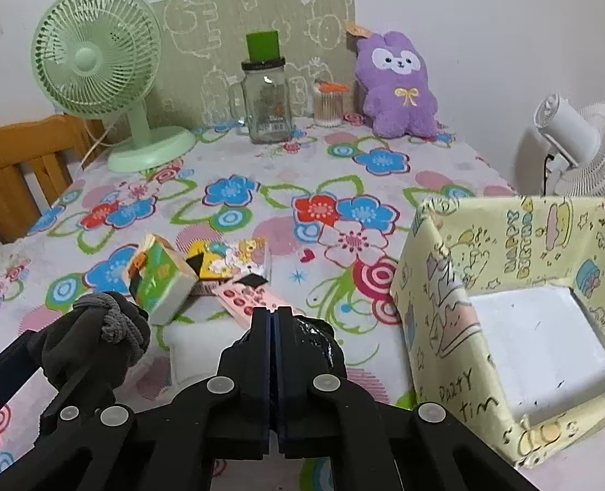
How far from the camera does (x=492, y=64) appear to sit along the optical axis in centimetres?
57.8

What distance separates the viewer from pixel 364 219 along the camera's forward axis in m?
0.354

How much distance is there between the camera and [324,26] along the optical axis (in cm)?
53.5

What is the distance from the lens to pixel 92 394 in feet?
0.309

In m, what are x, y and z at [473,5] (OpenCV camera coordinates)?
(0.372, -0.485, 0.496)

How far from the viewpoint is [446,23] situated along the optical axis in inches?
20.71

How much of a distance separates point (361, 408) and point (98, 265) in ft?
1.104

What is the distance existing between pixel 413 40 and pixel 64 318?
27.57 inches

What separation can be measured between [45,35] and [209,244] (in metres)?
0.407

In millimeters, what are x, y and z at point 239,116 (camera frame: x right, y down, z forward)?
(-125, -261, 637)

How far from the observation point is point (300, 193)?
40.2 centimetres

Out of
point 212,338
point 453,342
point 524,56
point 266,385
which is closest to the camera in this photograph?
point 266,385

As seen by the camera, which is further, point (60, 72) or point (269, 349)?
point (60, 72)

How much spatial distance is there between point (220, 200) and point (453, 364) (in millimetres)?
337

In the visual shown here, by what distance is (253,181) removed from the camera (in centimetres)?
43.3

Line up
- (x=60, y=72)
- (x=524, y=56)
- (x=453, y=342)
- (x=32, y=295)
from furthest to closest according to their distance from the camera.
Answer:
1. (x=524, y=56)
2. (x=60, y=72)
3. (x=32, y=295)
4. (x=453, y=342)

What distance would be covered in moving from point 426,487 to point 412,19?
0.708 m

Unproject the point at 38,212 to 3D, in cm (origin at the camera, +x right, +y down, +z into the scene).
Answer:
(-71.9, -8.6, 70.8)

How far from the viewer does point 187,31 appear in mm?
515

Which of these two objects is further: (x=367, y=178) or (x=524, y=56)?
(x=524, y=56)

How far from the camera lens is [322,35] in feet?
1.790

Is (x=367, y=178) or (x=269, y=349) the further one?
(x=367, y=178)

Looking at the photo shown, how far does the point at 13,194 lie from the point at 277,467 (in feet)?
3.043
